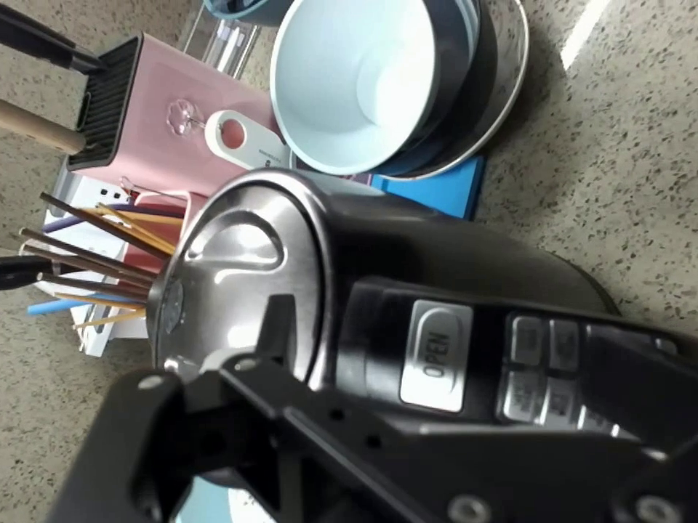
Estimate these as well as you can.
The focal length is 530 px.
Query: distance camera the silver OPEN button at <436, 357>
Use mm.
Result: The depth is 151 millimetres.
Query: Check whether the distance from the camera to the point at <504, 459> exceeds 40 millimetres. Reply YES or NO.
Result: YES
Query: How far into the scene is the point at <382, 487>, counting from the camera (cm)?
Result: Somewhere near 7.4 centimetres.
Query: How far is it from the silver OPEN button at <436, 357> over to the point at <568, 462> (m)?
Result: ~0.062 metres
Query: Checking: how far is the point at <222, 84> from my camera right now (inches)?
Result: It's roughly 15.8 inches from the lens.
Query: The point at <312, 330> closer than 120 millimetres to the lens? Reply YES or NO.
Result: NO
